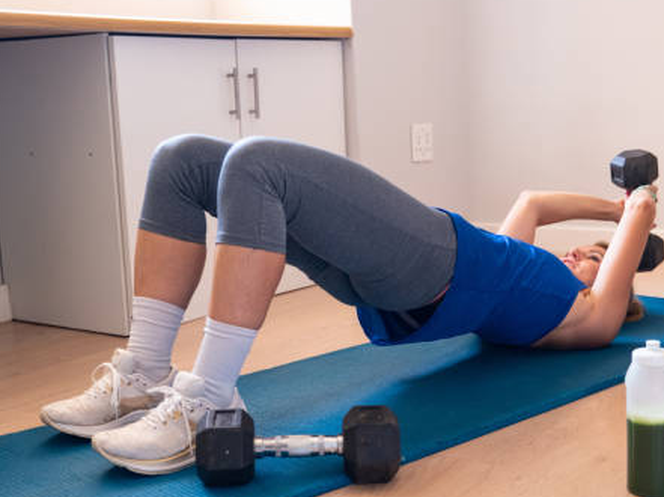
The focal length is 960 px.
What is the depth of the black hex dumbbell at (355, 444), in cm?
127.9
